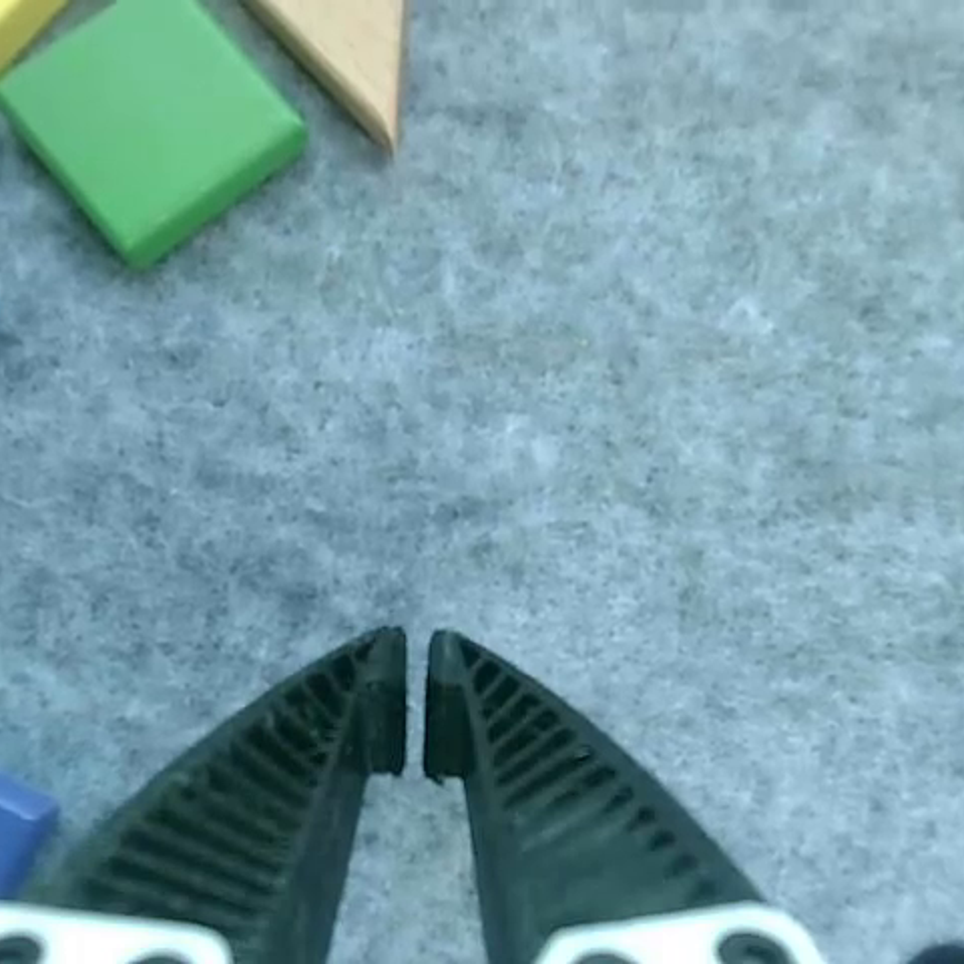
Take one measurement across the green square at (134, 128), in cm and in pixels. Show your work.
True span: about 3.4 cm
Edges: (61, 182), (240, 52)
Span in the image = sqrt((240 - 61)^2 + (182 - 52)^2) = 221 px
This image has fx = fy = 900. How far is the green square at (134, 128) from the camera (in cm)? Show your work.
Depth = focal length * true span / span in the image = 900 * 3.4 / 221 = 13.8 cm
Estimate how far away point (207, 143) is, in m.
0.139
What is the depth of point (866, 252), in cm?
15.1
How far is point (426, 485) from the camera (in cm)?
14.2
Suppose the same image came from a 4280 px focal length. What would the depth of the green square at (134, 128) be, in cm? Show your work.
Depth = focal length * true span / span in the image = 4280 * 3.4 / 221 = 65.8 cm
